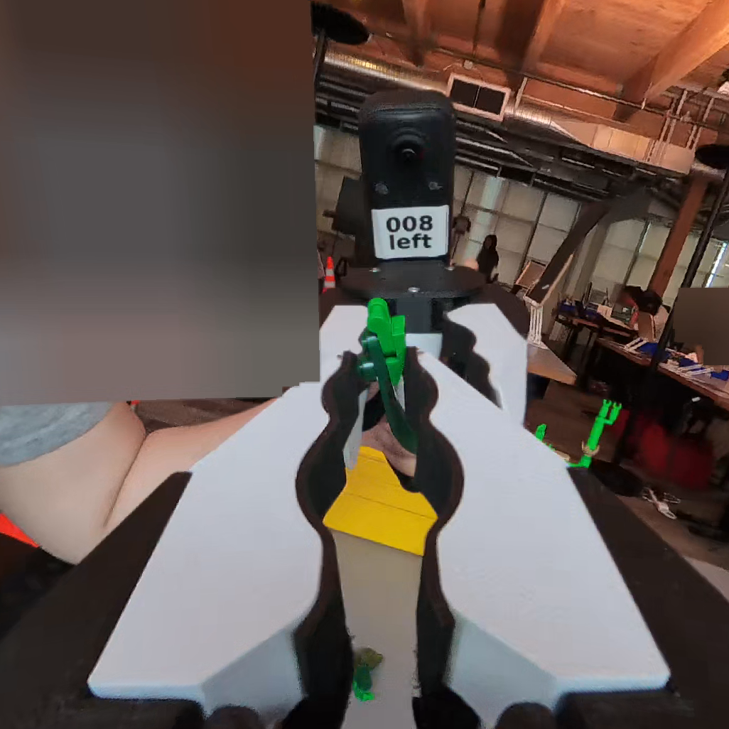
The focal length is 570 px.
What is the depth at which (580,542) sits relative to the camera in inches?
3.07

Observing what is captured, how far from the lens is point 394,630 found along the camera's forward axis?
48.5 centimetres

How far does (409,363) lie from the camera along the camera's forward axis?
12.7 centimetres

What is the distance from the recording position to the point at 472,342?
0.235m

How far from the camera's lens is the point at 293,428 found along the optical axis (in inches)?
4.15

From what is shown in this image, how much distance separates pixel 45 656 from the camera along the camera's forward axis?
66 mm

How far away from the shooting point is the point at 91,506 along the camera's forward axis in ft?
1.343

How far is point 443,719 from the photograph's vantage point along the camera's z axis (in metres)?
0.383

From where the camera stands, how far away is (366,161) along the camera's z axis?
27.8 cm

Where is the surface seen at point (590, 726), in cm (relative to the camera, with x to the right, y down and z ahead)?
(2.4, 3.8, 5.6)
